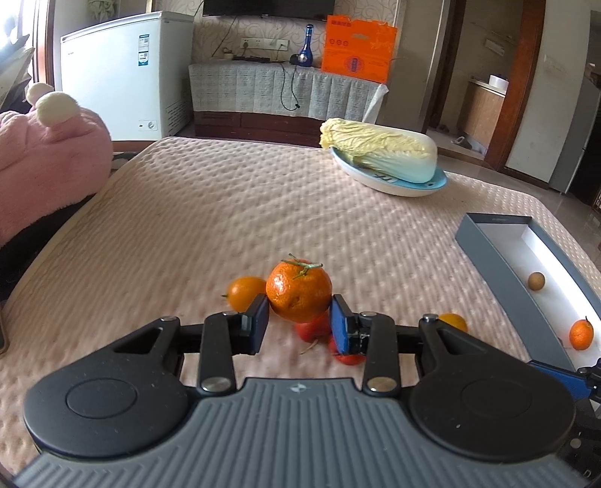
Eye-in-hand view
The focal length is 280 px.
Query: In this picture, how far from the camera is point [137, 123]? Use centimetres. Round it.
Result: 141
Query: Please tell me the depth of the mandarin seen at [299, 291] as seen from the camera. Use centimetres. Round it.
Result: 14
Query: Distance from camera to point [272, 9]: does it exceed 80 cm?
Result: yes
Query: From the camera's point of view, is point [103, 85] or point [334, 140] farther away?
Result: point [103, 85]
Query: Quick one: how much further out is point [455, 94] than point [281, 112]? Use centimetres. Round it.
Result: 117
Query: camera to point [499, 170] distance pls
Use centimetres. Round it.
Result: 217
